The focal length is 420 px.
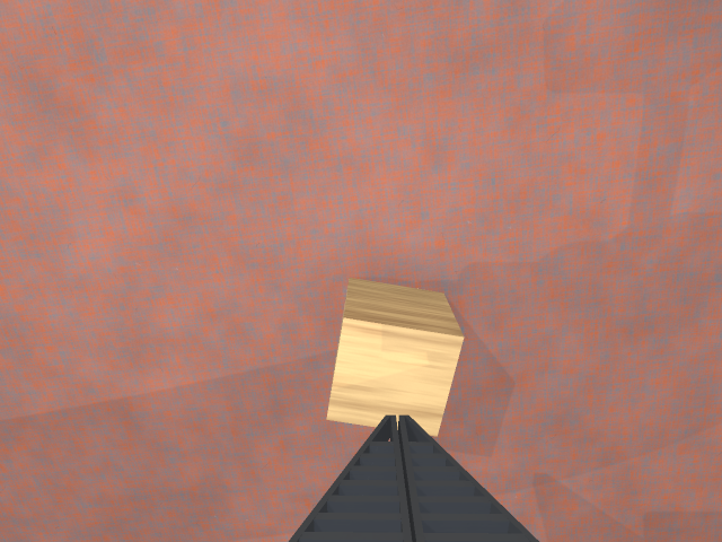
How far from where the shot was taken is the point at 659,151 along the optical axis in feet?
0.76

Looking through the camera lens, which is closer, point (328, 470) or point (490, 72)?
point (490, 72)

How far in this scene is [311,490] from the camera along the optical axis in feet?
1.01

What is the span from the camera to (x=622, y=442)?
29.0 centimetres

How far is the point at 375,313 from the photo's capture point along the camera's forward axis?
0.21 meters

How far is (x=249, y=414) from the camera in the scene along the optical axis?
289mm

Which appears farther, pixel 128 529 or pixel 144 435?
pixel 128 529

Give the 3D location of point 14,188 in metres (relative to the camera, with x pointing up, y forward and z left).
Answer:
(0.048, 0.244, 0.200)

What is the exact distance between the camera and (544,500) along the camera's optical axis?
30.7cm

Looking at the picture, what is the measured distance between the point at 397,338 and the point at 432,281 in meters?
0.06

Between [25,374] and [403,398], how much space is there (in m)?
0.26

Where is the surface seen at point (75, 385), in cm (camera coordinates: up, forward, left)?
(-7.7, 28.5, 19.2)

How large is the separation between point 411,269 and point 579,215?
0.10 meters

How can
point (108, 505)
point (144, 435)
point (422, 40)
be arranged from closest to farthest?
point (422, 40), point (144, 435), point (108, 505)

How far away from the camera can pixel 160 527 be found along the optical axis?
1.059 ft

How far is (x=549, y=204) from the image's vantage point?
24.1cm

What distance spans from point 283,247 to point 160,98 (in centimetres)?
10.3
